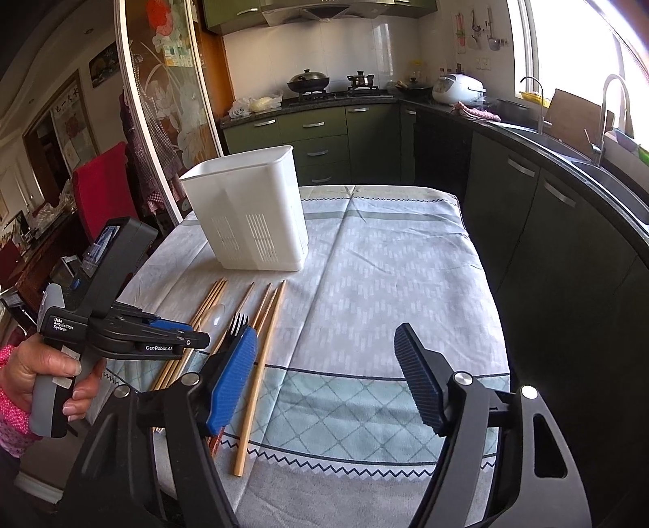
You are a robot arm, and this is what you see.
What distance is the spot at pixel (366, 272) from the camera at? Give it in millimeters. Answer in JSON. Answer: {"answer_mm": 322}
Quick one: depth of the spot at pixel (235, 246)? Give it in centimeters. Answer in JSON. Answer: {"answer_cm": 32.4}
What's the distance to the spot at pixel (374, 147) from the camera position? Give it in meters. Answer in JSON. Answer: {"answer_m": 1.656}
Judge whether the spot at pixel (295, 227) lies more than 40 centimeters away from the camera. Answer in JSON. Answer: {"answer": false}
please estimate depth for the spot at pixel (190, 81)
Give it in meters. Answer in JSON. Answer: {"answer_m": 1.015}
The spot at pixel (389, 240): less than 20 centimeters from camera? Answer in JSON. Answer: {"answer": false}
